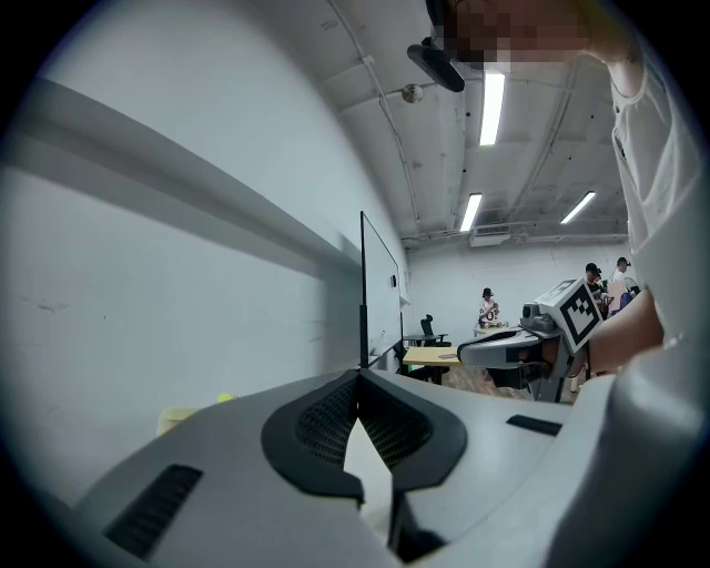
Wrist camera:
**I want to know how far pixel <245, 273> is from the camera. Answer in centimetres.**
61.5 cm

**What's the distance from my viewpoint to pixel <463, 288>? Answer in centimetres.**
455.0 cm

**Find the real distance, not the image one, between pixel <296, 222> and pixel <479, 152>. Answer in centimetres.**
348.3 cm

**Work out which of pixel <279, 280> and pixel <205, 233> is closer to the camera.**
Pixel <205, 233>

**Distance of pixel <296, 222> from the lens? Answer in centimetres.**
71.7 cm

**Tell me which of pixel <479, 152> and pixel <235, 247> is more distant from the lens.**
Pixel <479, 152>

**how far apart pixel <245, 273> and pixel <279, 280>
Answer in centimetres.**
18.4 cm

